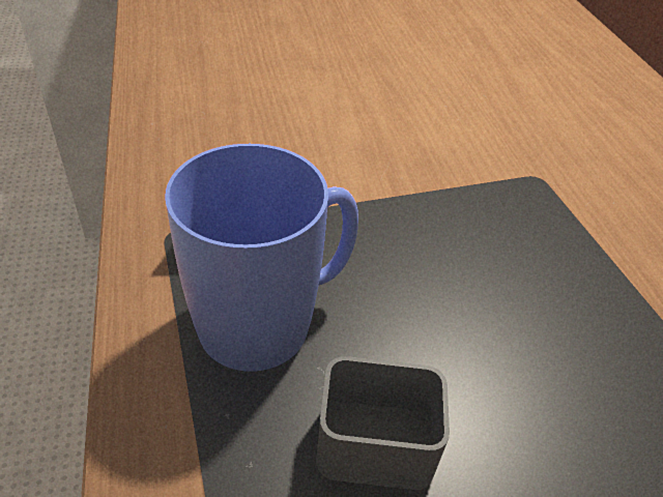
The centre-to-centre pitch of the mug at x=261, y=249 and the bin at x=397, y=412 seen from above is 114 millimetres.
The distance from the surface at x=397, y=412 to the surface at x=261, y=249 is 140 millimetres.
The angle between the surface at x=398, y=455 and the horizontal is 90 degrees.
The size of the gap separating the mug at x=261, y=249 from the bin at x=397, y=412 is 35 millimetres.
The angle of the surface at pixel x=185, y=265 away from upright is 2 degrees.
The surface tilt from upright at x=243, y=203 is 2 degrees.
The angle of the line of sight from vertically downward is 45 degrees.
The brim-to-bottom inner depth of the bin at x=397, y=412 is 43 millimetres.
